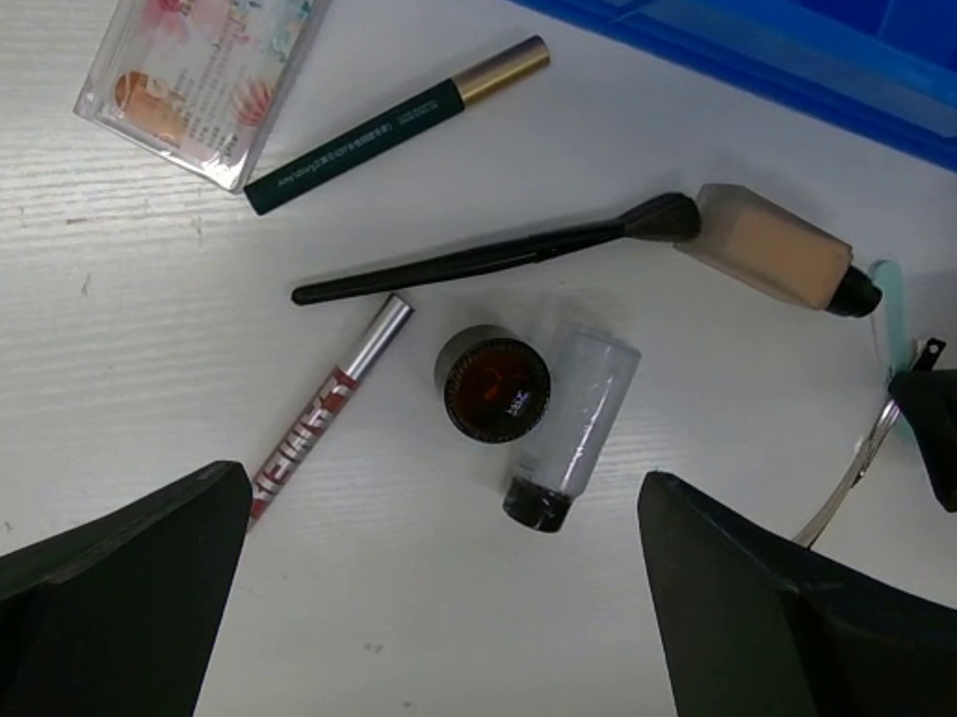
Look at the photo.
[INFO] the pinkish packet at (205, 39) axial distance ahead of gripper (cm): 18.4
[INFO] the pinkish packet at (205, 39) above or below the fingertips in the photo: above
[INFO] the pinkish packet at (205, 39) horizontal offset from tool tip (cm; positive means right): -9.1
